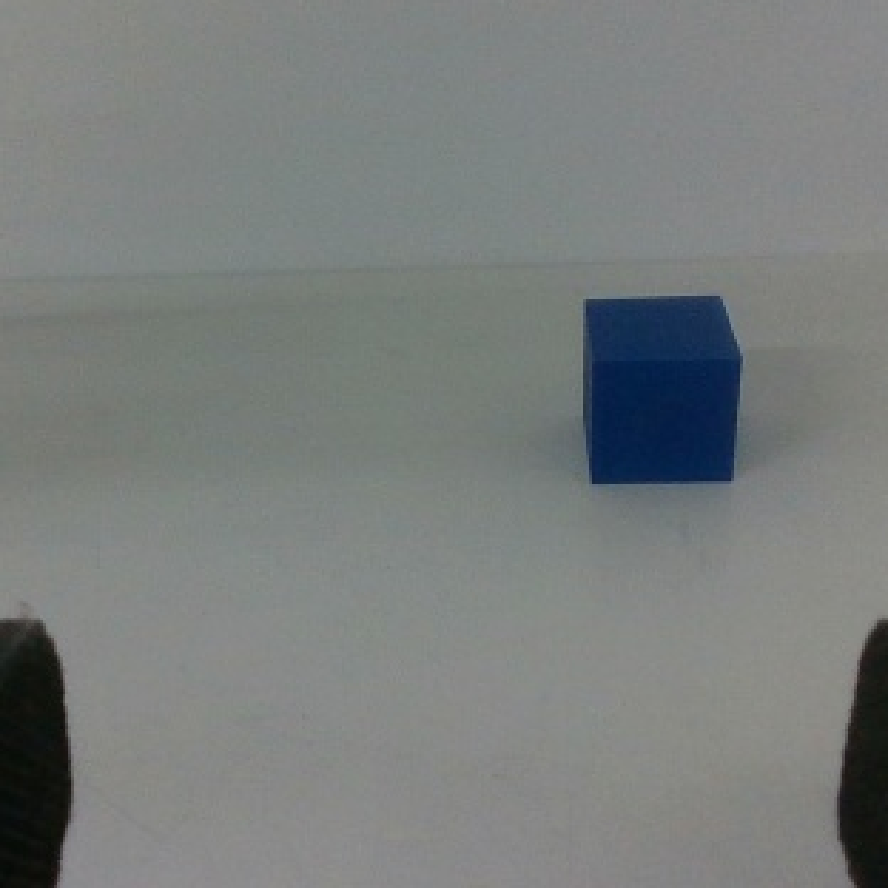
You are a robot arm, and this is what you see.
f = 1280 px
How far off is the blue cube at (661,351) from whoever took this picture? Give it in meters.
0.434
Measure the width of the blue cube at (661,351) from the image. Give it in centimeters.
5.1
